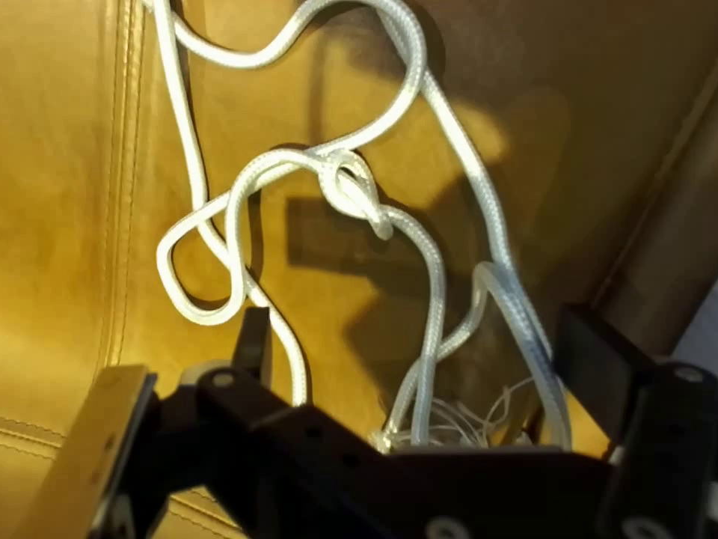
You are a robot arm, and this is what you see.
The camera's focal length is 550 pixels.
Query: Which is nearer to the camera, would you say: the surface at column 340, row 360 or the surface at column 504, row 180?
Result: surface at column 504, row 180
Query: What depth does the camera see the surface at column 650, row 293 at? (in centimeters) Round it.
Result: 22
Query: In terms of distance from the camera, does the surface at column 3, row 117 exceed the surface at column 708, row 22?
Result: yes
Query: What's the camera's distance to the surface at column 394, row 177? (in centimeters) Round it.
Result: 22
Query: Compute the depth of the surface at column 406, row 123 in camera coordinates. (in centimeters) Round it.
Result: 22
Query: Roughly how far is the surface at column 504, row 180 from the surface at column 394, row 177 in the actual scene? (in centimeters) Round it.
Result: 4
